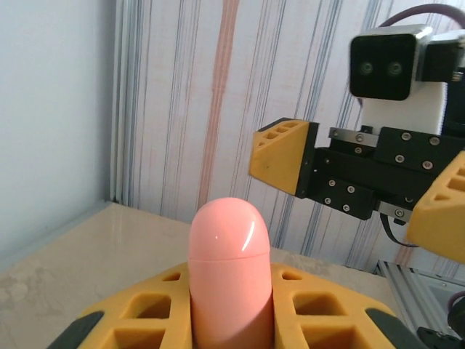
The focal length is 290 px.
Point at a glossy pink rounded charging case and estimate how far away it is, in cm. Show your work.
Pixel: (229, 268)
Endpoints: (189, 276), (270, 272)
Size in pixels = sqrt((270 - 189)^2 + (276 - 272)^2) = 81 px
Physical size ≈ 2.1 cm
Depth = focal length * physical size / size in pixels = 290 * 2.1 / 81 = 7.5 cm
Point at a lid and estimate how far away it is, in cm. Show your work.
Pixel: (228, 228)
Endpoints: (190, 229), (267, 229)
Size in pixels = 267 - 190 = 77 px
Physical size ≈ 2.1 cm
Depth = focal length * physical size / size in pixels = 290 * 2.1 / 77 = 7.9 cm
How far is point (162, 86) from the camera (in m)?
0.732
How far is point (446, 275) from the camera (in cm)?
69.0
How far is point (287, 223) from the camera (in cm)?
75.2
